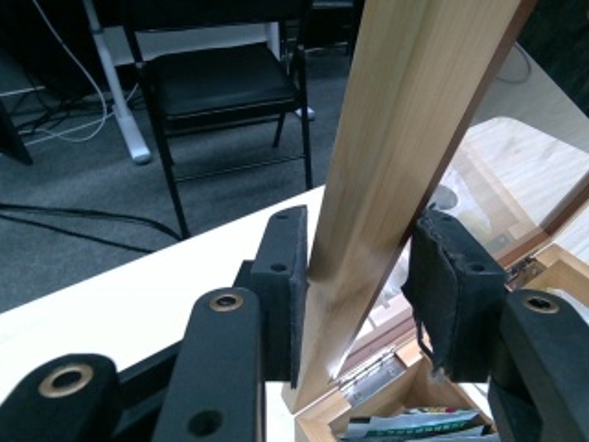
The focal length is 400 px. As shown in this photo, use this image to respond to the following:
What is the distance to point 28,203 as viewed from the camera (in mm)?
1435

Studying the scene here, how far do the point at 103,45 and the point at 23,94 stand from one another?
1.920 ft

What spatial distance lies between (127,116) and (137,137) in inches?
5.40

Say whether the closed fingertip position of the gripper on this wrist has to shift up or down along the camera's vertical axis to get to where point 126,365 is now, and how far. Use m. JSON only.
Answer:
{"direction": "down", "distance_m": 0.099}

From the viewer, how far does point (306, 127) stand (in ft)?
3.977

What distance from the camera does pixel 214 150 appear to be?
167.9 cm

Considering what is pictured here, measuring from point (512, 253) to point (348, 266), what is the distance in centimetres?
21.4

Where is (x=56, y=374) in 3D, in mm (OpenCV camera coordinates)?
(-33, 22, 59)

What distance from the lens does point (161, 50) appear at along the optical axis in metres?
1.322

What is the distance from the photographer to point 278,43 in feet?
6.078

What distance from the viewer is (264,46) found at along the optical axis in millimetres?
1367

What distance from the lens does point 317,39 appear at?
8.161 ft

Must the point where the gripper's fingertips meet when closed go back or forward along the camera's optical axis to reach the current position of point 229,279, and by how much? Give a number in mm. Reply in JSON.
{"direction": "forward", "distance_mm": 250}

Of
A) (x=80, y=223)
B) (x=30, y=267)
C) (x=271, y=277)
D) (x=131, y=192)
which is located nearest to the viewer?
(x=271, y=277)

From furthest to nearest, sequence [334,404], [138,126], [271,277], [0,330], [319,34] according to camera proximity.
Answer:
[319,34]
[138,126]
[0,330]
[334,404]
[271,277]

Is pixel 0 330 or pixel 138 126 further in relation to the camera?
pixel 138 126

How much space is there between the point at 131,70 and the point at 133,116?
21.7cm

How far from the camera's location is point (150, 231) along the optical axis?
1329mm

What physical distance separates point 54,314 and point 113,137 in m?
1.577

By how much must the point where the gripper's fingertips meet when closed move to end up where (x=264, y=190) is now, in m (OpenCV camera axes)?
(-0.127, -0.119, 1.374)

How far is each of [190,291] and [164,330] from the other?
0.040 metres

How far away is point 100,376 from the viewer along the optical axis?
59mm

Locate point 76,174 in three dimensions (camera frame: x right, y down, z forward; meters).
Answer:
(-0.809, -0.175, 1.556)

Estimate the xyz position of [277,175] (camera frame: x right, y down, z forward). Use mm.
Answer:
(-64, -174, 1556)

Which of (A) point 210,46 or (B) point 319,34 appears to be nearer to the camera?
(A) point 210,46

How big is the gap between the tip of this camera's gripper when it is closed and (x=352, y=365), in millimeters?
126

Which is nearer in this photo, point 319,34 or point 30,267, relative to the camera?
point 30,267
